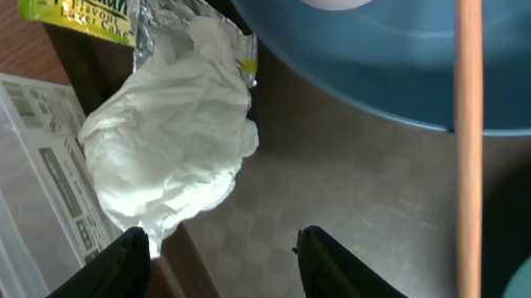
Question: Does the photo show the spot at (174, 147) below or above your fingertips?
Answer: The spot at (174, 147) appears above the fingertips in the photo.

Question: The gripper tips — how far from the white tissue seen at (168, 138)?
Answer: Around 66 mm, I'd say.

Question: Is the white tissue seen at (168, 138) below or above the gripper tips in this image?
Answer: In the image, the white tissue seen at (168, 138) is above the gripper tips.

